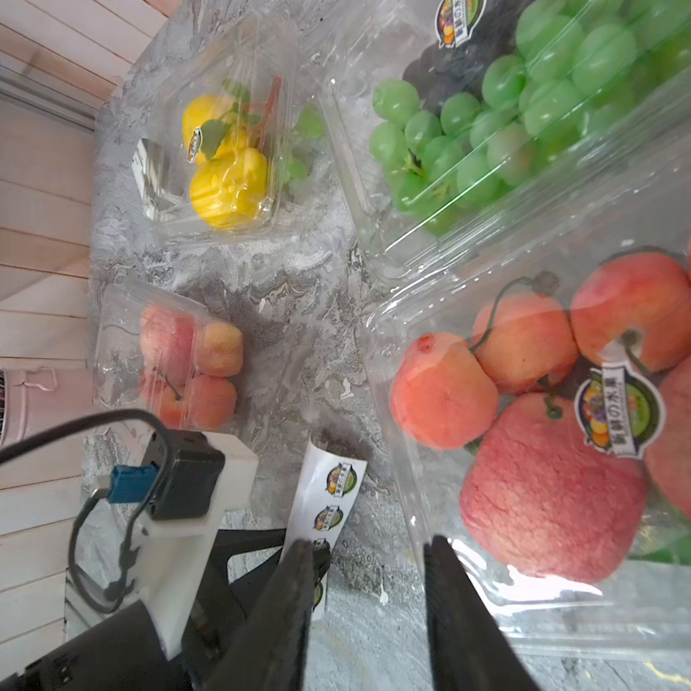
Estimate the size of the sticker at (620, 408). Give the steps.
True size ≈ 2.3 cm
Edge pixels: (596, 447), (641, 375)
Size in pixels = √((641 - 596)² + (447 - 375)²) = 85 px
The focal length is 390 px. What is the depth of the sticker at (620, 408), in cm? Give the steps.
Depth = focal length · true size / size in pixels = 390 · 2.3 / 85 = 10.6 cm
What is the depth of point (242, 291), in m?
0.367
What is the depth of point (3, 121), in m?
0.610
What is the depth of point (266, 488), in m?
0.329
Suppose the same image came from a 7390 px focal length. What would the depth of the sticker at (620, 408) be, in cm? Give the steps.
Depth = focal length · true size / size in pixels = 7390 · 2.3 / 85 = 200.0 cm
